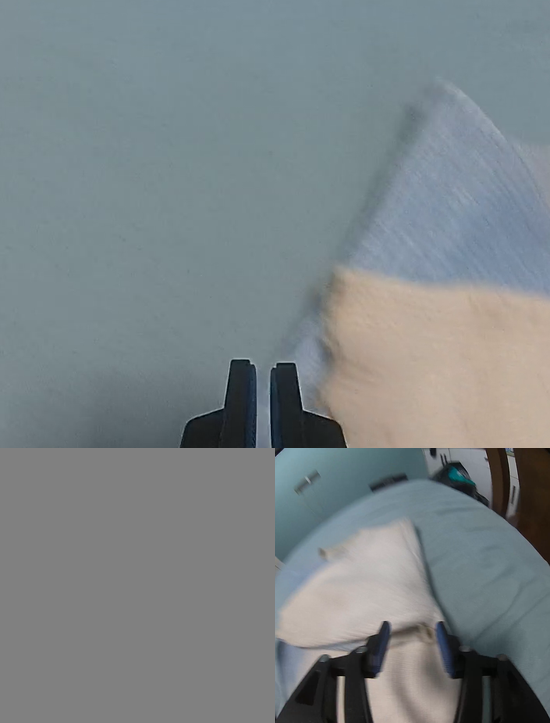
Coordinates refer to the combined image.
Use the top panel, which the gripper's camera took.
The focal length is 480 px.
The depth of the blue-green bed sheet near (20, 138) is 24.8 cm.
Relative to the camera, the light blue cloth near (475, 192) sits at a depth of 31.2 cm.
The z-distance from the camera to the surface at (499, 54) is 45.1 cm.
The estimated distance from the light blue cloth near (475, 192) to the blue-green bed sheet near (20, 138) is 28.9 cm.
The surface at (156, 222) has a depth from the camera of 25.3 cm.
In this image, the depth of the surface at (330, 104) is roughly 33.1 cm.
The surface at (96, 276) sits 23.0 cm from the camera.
The camera is separated from the surface at (15, 396) by 19.3 cm.
